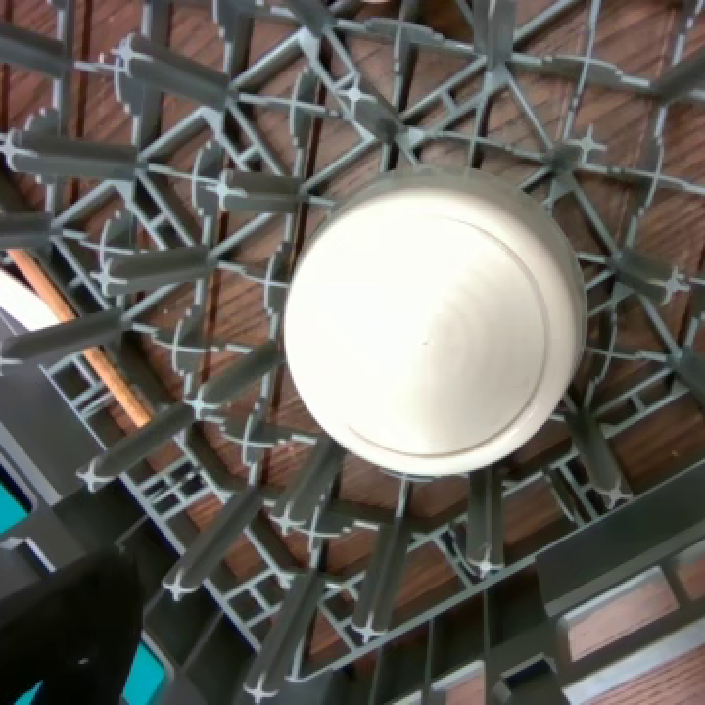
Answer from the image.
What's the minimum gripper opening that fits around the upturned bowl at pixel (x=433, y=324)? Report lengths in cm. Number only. 9.9
